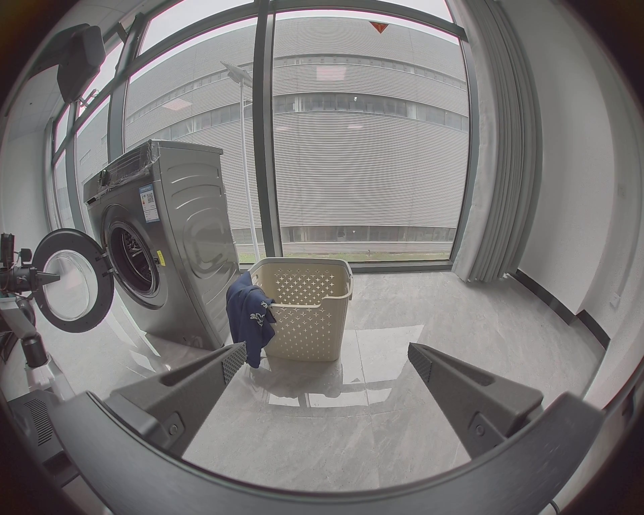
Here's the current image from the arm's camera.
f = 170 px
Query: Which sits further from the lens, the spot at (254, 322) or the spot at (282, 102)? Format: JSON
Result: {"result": "spot at (282, 102)"}
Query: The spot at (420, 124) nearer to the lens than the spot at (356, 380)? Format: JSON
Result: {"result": false}
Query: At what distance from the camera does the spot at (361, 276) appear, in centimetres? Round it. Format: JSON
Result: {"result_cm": 124}
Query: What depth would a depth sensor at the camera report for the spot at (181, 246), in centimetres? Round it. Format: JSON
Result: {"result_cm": 46}
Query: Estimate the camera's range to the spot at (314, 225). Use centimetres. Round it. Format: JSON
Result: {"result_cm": 120}
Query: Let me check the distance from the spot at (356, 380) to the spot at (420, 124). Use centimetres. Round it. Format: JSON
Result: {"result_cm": 148}
